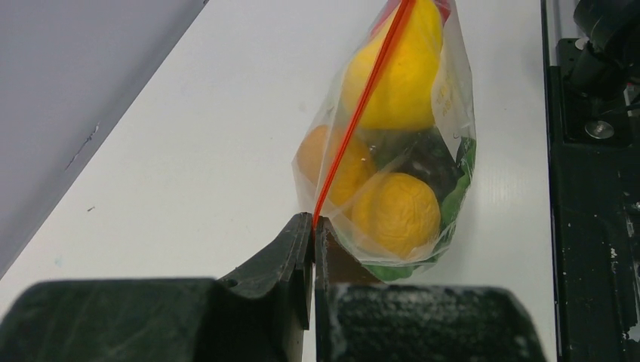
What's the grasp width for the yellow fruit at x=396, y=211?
approx. 6.0 cm
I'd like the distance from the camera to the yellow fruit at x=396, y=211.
approx. 21.7 cm
